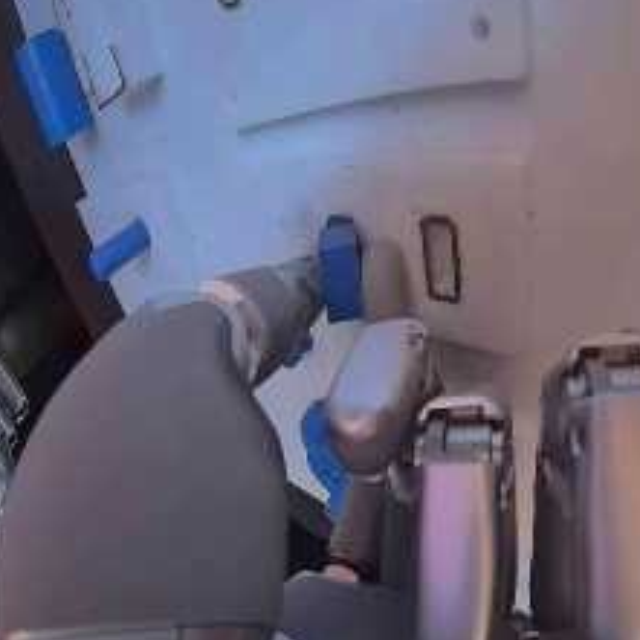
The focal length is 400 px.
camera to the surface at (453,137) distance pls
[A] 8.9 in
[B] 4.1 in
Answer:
B
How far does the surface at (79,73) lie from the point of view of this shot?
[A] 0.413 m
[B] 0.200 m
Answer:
B
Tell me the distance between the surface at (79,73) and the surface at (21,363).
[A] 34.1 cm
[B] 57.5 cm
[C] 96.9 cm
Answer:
C
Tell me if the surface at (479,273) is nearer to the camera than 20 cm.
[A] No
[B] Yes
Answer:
B
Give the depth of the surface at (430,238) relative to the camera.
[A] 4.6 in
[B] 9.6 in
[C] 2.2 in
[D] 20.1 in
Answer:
A
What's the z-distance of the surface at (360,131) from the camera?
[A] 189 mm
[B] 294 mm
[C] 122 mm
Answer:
C
